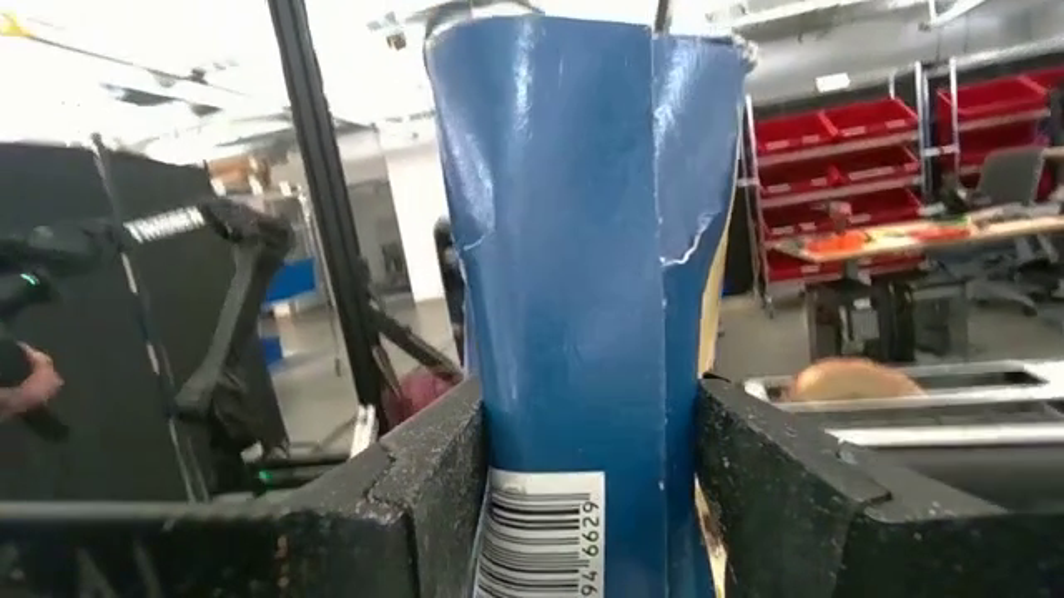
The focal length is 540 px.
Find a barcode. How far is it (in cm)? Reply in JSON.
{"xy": [541, 558], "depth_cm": 8.8}
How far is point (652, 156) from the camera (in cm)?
8.0
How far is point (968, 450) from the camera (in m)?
0.232
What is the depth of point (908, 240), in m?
2.667
